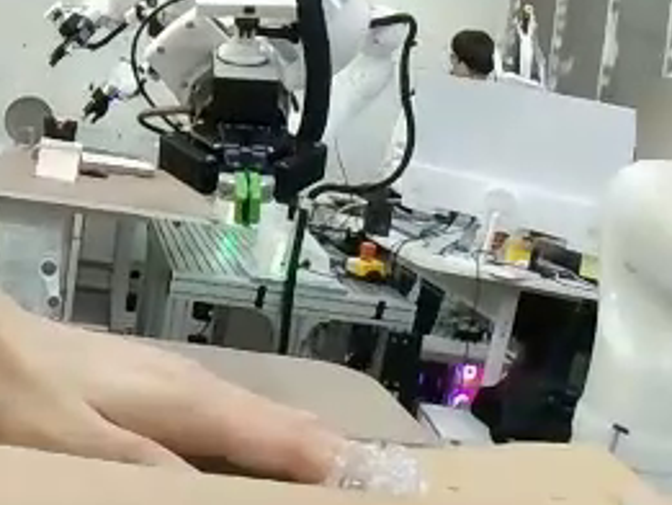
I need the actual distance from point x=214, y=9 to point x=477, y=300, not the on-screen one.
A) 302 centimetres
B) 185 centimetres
B)
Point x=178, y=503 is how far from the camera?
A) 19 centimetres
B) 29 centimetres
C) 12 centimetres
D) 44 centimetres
A)
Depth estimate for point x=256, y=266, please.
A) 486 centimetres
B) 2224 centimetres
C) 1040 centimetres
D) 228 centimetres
D)
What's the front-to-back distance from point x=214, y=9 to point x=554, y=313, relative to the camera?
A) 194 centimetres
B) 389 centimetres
A)
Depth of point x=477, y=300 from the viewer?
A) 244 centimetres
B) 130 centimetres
A)
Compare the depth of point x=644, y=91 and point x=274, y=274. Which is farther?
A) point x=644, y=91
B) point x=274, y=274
A)
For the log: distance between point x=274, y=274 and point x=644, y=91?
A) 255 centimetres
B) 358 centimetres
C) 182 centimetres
A)
